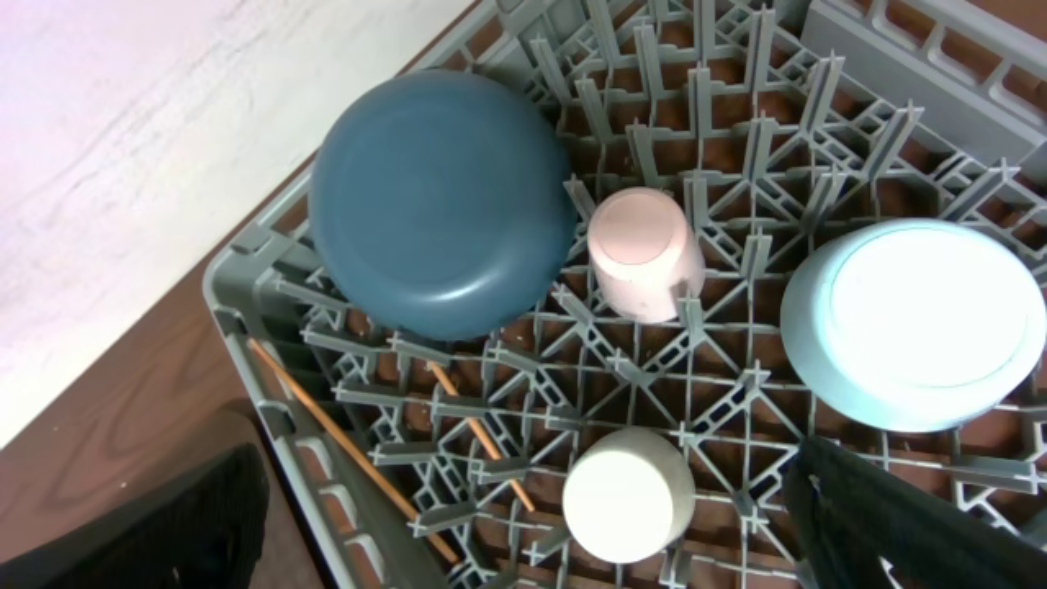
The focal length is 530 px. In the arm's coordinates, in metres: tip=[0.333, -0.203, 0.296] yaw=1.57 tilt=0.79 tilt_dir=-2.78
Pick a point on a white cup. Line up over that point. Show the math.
White cup: pixel (630, 483)
Spot straight below the gripper: (648, 466)
Offset right in the image ≈ -0.009 m
Offset up in the image ≈ -0.009 m
Image right, in the arm's axes = (cos(yaw), sin(yaw)) = (cos(1.57), sin(1.57)) = (0.001, 1.000)
Image up, in the arm's axes = (-sin(yaw), cos(yaw)) = (-1.000, 0.001)
Move = offset right × image right + offset up × image up = -0.009 × (0.001, 1.000) + (-0.009) × (-1.000, 0.001) = (0.009, -0.009) m
Target = tip + move = (0.333, -0.203) + (0.009, -0.009) = (0.342, -0.212) m
Length of the move = √(0.009² + (-0.009)²) = 0.013 m
Lined up before moving (within 0.02 m)? 0.013 < 0.02, so yes
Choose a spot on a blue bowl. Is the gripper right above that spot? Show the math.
Blue bowl: pixel (442, 211)
Spot straight below the gripper: (648, 466)
Offset right in the image ≈ -0.122 m
Offset up in the image ≈ 0.159 m
Image right, in the arm's axes = (cos(yaw), sin(yaw)) = (cos(1.57), sin(1.57)) = (0.001, 1.000)
Image up, in the arm's axes = (-sin(yaw), cos(yaw)) = (-1.000, 0.001)
Move = offset right × image right + offset up × image up = -0.122 × (0.001, 1.000) + 0.159 × (-1.000, 0.001) = (-0.159, -0.122) m
Target = tip + move = (0.333, -0.203) + (-0.159, -0.122) = (0.174, -0.325) m
Length of the move = √((-0.159)² + (-0.122)²) = 0.200 m
Lined up (within 0.02 m)? 0.200 ≥ 0.02, so no
